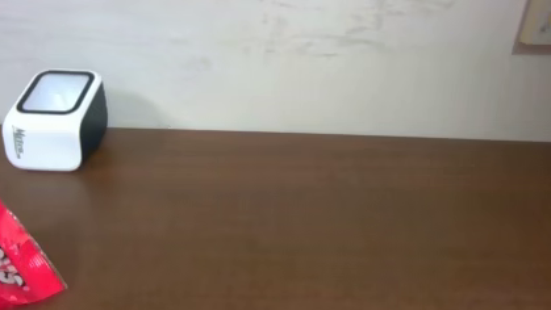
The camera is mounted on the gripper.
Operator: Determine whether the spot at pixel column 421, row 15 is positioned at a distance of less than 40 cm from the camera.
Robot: no
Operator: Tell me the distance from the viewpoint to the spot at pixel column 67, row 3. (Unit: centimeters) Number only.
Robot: 55.6
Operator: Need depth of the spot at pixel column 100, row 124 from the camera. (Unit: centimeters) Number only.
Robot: 56.5
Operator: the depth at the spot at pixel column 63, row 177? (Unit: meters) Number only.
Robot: 0.487
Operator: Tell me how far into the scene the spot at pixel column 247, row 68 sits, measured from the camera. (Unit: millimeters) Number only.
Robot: 593
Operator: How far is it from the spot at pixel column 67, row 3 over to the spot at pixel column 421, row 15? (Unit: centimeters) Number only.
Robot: 45.6
